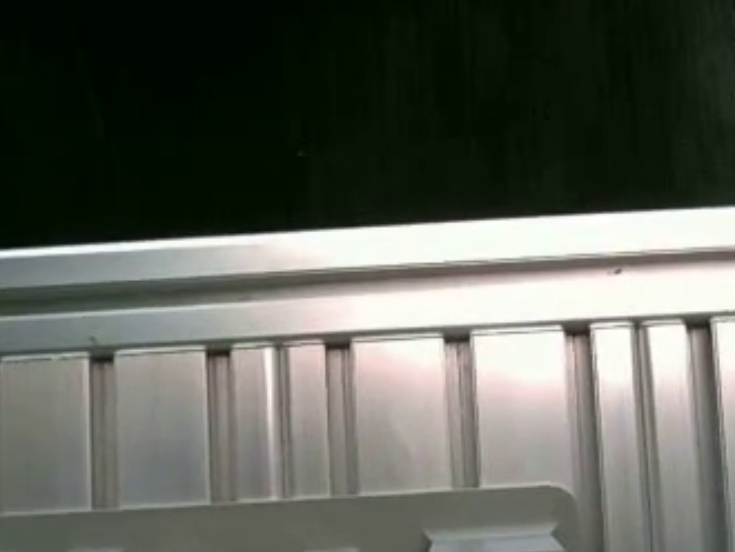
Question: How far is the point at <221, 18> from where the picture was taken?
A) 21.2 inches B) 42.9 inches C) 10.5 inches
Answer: B

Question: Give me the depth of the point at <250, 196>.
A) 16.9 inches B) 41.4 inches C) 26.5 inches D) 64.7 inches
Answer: B

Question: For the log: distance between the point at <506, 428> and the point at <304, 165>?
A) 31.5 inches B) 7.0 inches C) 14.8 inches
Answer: A

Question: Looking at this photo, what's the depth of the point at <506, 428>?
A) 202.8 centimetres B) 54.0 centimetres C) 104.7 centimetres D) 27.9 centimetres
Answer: D

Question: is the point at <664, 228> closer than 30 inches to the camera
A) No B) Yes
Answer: B

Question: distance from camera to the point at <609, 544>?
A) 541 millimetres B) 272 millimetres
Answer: B

